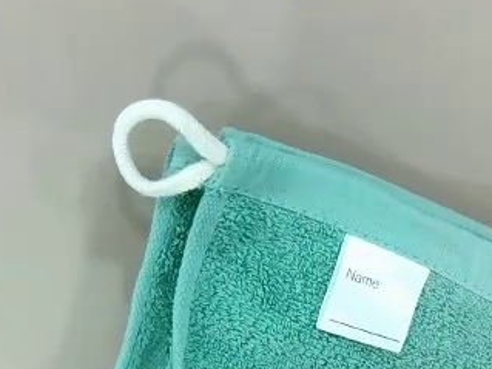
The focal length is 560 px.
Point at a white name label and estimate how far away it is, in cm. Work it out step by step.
Location: (372, 292)
Opposite edges: (358, 341), (388, 250)
Span in pixels = √((388 − 358)² + (341 − 250)²) = 96 px
Physical span ≈ 3.1 cm
Distance from the camera = focal length × physical span ÷ span in pixels = 560 × 3.1 ÷ 96 = 18.1 cm
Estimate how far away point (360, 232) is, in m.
0.166
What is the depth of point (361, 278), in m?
0.170
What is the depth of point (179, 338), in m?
0.172
